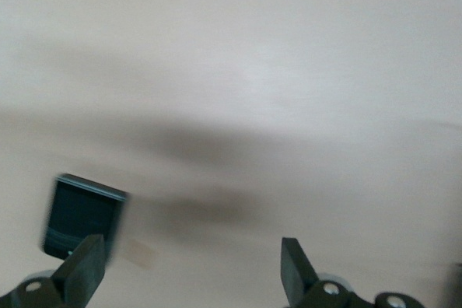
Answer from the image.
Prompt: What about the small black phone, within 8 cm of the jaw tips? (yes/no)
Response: no

